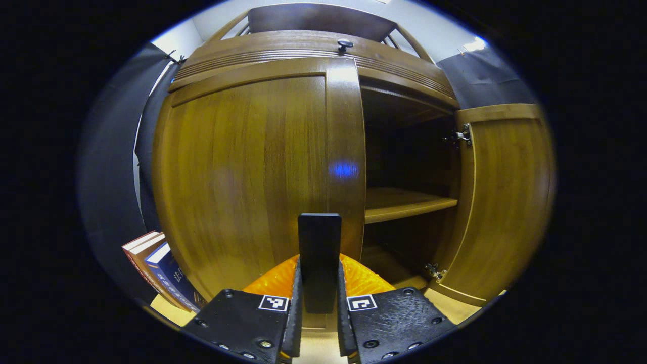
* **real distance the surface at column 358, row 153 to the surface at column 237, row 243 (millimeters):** 171
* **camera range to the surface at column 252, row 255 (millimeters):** 157
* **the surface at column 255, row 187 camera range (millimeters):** 150
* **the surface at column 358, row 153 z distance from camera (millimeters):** 148
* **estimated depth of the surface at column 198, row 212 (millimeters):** 150
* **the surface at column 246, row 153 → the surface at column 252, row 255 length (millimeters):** 127
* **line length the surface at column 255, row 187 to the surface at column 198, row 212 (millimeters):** 89
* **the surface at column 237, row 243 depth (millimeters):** 155
